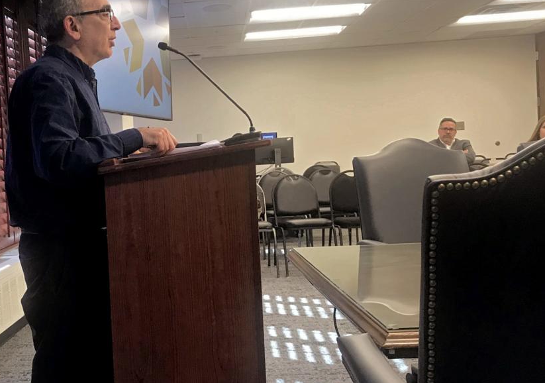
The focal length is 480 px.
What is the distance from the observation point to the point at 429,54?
27.5 feet

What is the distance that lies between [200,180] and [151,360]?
416mm

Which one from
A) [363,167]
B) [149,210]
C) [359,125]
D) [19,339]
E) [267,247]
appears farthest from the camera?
[359,125]

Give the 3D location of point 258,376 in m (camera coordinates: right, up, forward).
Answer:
(-0.03, -0.43, 1.12)

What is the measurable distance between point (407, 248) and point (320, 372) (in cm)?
109

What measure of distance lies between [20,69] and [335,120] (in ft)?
18.8

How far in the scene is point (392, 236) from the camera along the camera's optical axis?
2084 millimetres

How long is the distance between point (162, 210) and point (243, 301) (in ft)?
0.93

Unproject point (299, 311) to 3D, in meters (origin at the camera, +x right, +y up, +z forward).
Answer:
(0.19, -0.85, 3.43)

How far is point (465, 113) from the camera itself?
8.46 meters

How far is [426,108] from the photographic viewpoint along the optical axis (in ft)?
27.7

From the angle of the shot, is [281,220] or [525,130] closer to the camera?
[281,220]

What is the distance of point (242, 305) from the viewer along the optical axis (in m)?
1.12

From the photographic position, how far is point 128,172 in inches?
42.2

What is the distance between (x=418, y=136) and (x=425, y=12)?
8.57 feet

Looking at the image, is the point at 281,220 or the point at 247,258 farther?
the point at 281,220

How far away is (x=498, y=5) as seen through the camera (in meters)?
6.28

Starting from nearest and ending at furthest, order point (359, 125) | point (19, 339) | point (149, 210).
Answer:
point (149, 210) < point (19, 339) < point (359, 125)

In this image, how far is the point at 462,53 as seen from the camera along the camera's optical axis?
8420 millimetres

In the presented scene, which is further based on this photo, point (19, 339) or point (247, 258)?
point (19, 339)

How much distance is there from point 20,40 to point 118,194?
3180 mm

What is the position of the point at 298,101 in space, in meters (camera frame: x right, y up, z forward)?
(0.45, 1.57, 8.37)

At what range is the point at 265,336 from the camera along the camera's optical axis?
293cm
